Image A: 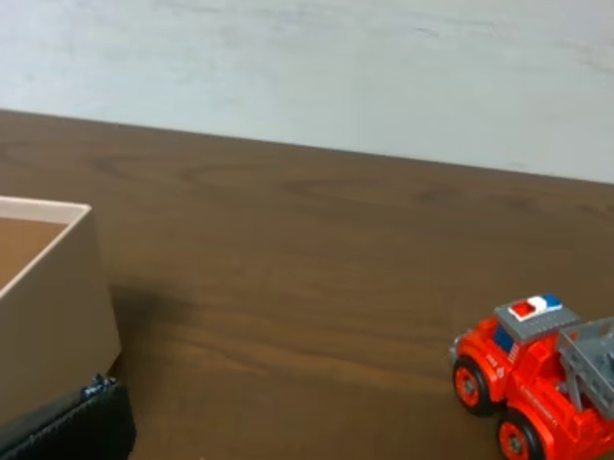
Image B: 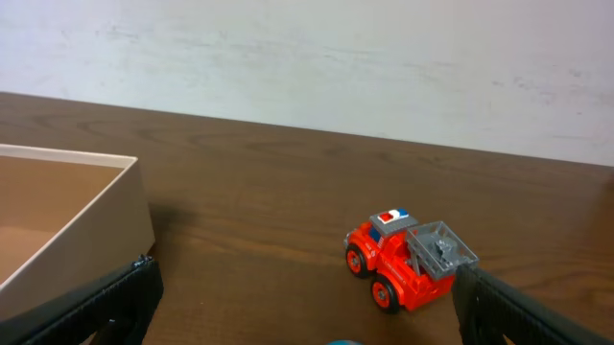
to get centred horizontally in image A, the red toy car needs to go left.
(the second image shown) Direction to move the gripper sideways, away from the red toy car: left.
